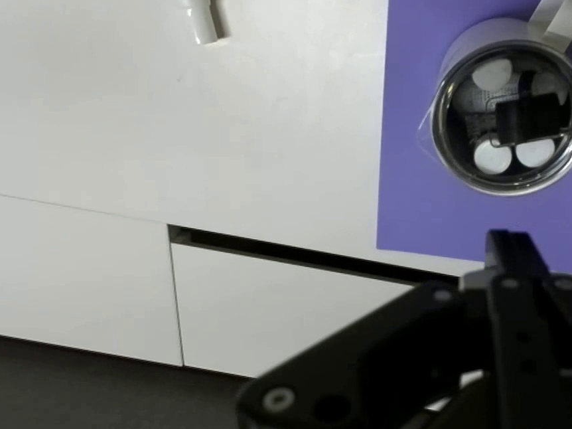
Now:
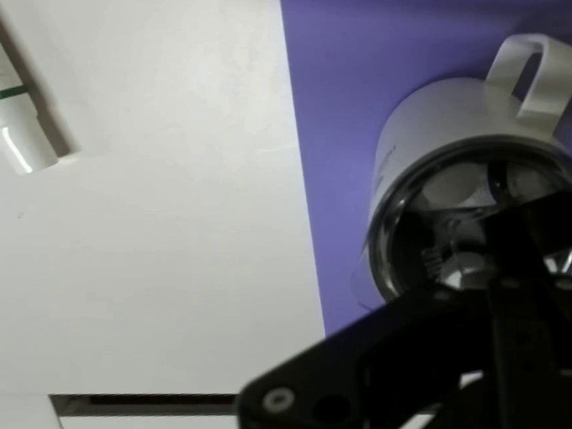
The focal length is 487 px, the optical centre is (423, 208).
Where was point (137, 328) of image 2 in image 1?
[241, 181]
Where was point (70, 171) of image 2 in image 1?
[222, 50]
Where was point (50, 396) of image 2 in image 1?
[167, 225]
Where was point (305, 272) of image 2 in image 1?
[372, 157]
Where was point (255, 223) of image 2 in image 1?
[342, 111]
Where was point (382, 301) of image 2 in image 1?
[434, 149]
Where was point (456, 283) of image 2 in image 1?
[485, 147]
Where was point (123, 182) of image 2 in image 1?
[255, 65]
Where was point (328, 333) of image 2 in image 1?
[380, 209]
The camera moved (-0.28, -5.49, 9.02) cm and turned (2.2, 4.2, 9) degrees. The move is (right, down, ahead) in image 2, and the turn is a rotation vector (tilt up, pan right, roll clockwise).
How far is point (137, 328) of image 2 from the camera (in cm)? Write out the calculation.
Same point in image 1: (241, 181)
Lens distortion: small
Without the rotation = (241, 181) rotated by (-2.2, -4.2, -9) degrees = (199, 232)
Shift in y = 232 - 328 = -96 px
Pixels from centre = 232 - 208 = 24 px
Depth = (focal length × move down - pixels from centre × move ahead) / shift = (487 × (-5.49) - 24 × 9.02) / (-96) = (-2673.63 - 216.48) / (-96) = -2890.11 / (-96) = 30.1 cm
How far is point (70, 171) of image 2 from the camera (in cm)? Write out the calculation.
Same point in image 1: (222, 50)
Lens distortion: small
Without the rotation = (222, 50) rotated by (-2.2, -4.2, -9) degrees = (160, 102)
Shift in x = 160 - 70 = 90 px
Pixels from centre = 160 - 423 = -263 px
Depth = (focal length × move right - pixels from centre × move ahead) / shift = (487 × (-0.28) - (-263) × 9.02) / 90 = (-136.36 - (-2372.26)) / 90 = 2235.9 / 90 = 24.8 cm
